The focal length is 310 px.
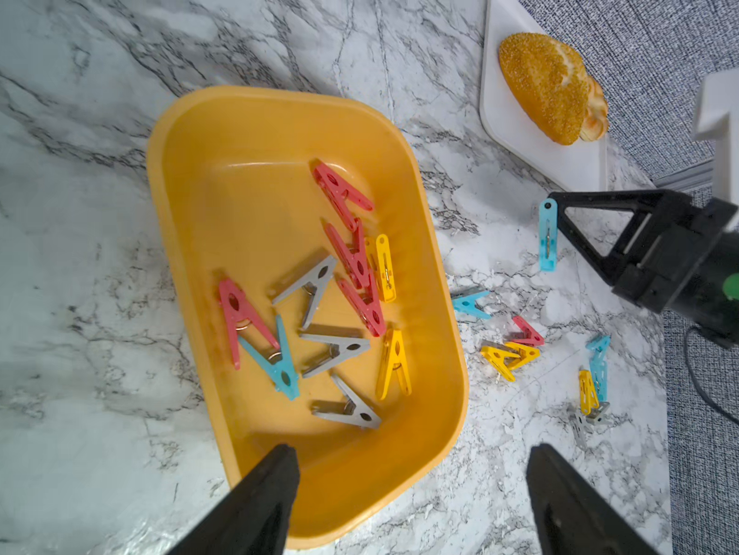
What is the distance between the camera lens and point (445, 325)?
0.233 meters

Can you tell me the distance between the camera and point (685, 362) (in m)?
0.537

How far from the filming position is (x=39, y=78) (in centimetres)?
19.5

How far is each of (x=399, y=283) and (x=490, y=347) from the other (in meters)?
0.131

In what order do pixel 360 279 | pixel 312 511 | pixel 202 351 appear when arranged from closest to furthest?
pixel 202 351, pixel 312 511, pixel 360 279

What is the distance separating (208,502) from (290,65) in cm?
29.9

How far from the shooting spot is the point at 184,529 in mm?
197

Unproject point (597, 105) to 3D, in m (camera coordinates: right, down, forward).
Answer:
(0.383, -0.271, 0.482)

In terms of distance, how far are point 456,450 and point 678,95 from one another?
693 mm

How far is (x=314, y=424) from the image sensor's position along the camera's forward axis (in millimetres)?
235

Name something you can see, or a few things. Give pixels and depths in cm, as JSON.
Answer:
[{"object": "yellow-orange storage box", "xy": [160, 192], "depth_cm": 15.8}, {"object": "teal clothespin", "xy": [548, 235], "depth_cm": 23.9}]

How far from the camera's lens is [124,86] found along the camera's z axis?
0.212 metres

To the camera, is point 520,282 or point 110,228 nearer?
point 110,228

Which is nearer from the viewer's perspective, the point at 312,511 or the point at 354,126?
the point at 312,511

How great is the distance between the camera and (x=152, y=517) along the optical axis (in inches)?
7.52

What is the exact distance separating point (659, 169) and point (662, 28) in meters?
0.332

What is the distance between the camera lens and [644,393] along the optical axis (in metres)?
0.494

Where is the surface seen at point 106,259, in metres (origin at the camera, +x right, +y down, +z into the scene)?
(-0.149, -0.009, 0.198)
